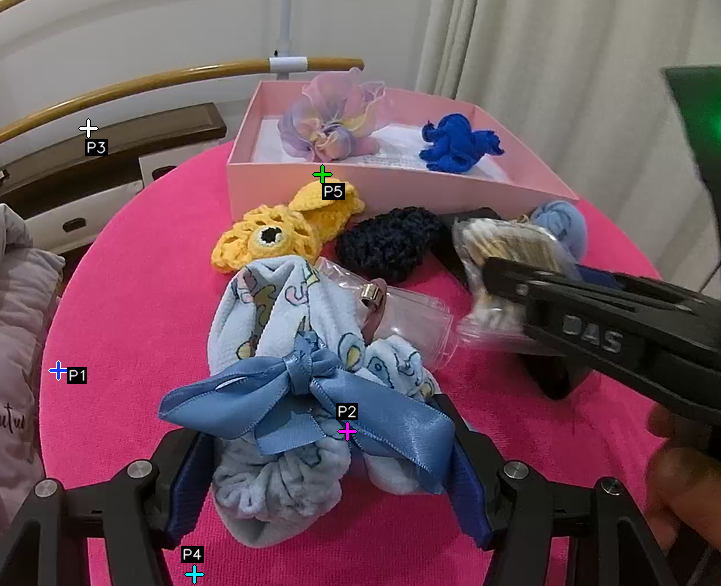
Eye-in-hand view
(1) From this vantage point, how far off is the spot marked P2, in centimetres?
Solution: 9.8 cm
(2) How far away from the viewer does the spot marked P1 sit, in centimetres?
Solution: 17.9 cm
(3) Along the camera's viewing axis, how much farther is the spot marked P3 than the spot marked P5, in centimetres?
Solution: 81.7 cm
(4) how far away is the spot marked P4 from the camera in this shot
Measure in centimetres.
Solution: 12.4 cm
